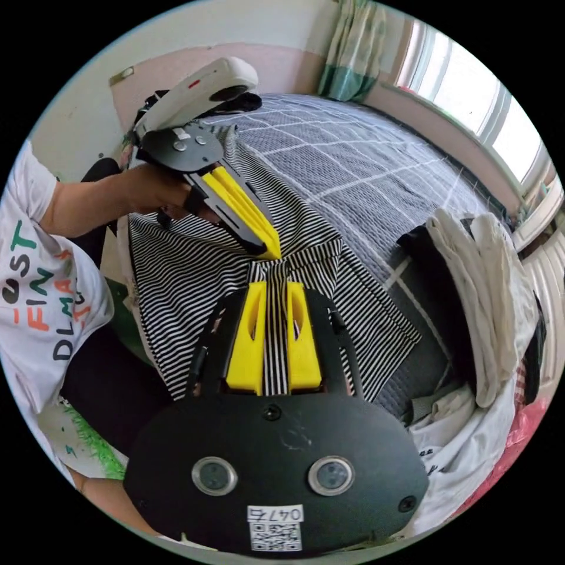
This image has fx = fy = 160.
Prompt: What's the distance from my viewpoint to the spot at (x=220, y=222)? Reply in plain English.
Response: Looks like 0.136 m.

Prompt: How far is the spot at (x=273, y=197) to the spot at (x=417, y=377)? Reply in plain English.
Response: That's roughly 0.319 m.

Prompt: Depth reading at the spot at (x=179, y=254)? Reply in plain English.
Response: It's about 0.177 m away.

